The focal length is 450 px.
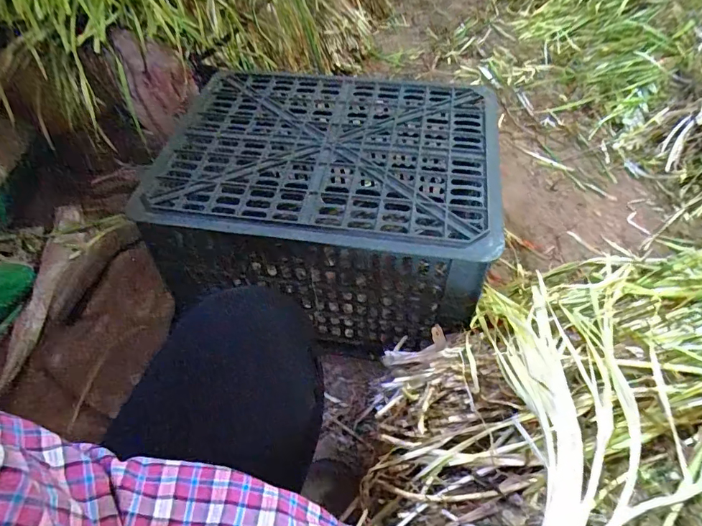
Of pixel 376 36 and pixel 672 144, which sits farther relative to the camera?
pixel 376 36

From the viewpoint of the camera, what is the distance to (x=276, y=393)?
0.83 metres

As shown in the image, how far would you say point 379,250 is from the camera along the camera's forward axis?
54.3 centimetres

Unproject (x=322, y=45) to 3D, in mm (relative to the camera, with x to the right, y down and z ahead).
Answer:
(-73, -551, 1130)

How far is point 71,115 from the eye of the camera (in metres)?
0.87

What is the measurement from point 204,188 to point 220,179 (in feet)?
0.09

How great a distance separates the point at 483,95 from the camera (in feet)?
2.32

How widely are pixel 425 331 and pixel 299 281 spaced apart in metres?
0.20

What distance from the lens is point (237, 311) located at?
77.0 centimetres

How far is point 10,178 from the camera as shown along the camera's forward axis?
902 mm

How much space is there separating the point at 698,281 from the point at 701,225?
379 mm

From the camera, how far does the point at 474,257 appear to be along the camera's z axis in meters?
0.53

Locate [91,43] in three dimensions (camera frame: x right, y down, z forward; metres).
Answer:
(-0.433, -0.367, 0.742)

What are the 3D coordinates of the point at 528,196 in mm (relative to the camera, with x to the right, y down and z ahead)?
(390, -145, 991)

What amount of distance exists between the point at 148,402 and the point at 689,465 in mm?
797

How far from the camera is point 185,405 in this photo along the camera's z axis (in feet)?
2.73

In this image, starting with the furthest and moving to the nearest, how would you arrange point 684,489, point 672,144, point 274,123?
point 672,144 → point 274,123 → point 684,489

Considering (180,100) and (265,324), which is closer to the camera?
(265,324)

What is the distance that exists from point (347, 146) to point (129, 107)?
1.726 feet

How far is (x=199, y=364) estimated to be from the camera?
0.82 m

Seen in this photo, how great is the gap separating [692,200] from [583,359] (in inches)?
26.32

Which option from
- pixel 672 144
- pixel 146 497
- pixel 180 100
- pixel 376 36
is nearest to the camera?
pixel 146 497

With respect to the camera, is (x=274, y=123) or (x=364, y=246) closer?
(x=364, y=246)
